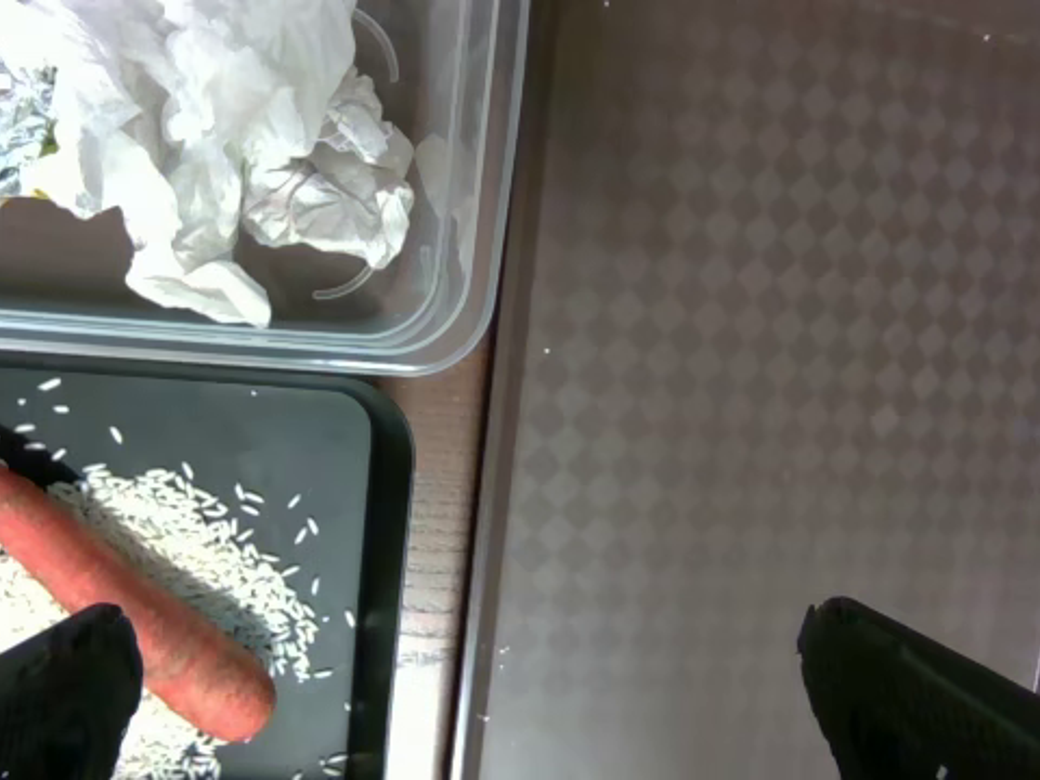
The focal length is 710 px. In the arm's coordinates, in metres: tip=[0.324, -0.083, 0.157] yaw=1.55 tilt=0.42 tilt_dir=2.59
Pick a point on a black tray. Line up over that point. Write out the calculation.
Black tray: pixel (293, 434)
Spot straight below the gripper: (360, 441)
Gap right in the image ≈ -0.024 m
Gap up in the image ≈ 0.004 m
Image right, in the arm's axes = (cos(yaw), sin(yaw)) = (cos(1.55), sin(1.55)) = (0.021, 1.000)
Image up, in the arm's axes = (-sin(yaw), cos(yaw)) = (-1.000, 0.021)
Move = gap right × image right + gap up × image up = -0.024 × (0.021, 1.000) + 0.004 × (-1.000, 0.021) = (-0.005, -0.024) m
New position = tip + move = (0.324, -0.083) + (-0.005, -0.024) = (0.319, -0.107) m
Distance to move = √((-0.005)² + (-0.024)²) = 0.025 m
Lined up to begin with (within 0.02 m)? 0.025 ≥ 0.02, so no
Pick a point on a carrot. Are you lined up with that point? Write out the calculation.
Carrot: pixel (206, 674)
Spot straight below the gripper: (360, 441)
Gap right in the image ≈ -0.052 m
Gap up in the image ≈ -0.071 m
Image right, in the arm's axes = (cos(yaw), sin(yaw)) = (cos(1.55), sin(1.55)) = (0.021, 1.000)
Image up, in the arm's axes = (-sin(yaw), cos(yaw)) = (-1.000, 0.021)
Move = gap right × image right + gap up × image up = -0.052 × (0.021, 1.000) + (-0.071) × (-1.000, 0.021) = (0.070, -0.053) m
New position = tip + move = (0.324, -0.083) + (0.070, -0.053) = (0.394, -0.136) m
Distance to move = √(0.070² + (-0.053)²) = 0.088 m
Lined up (within 0.02 m)? 0.088 ≥ 0.02, so no
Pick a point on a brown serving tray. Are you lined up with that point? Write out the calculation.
Brown serving tray: pixel (828, 315)
Spot straight below the gripper: (360, 441)
Gap right in the image ≈ 0.190 m
Gap up in the image ≈ 0.048 m
Image right, in the arm's axes = (cos(yaw), sin(yaw)) = (cos(1.55), sin(1.55)) = (0.021, 1.000)
Image up, in the arm's axes = (-sin(yaw), cos(yaw)) = (-1.000, 0.021)
Move = gap right × image right + gap up × image up = 0.190 × (0.021, 1.000) + 0.048 × (-1.000, 0.021) = (-0.044, 0.191) m
New position = tip + move = (0.324, -0.083) + (-0.044, 0.191) = (0.280, 0.108) m
Distance to move = √((-0.044)² + 0.191²) = 0.196 m
Lined up (within 0.02 m)? 0.196 ≥ 0.02, so no
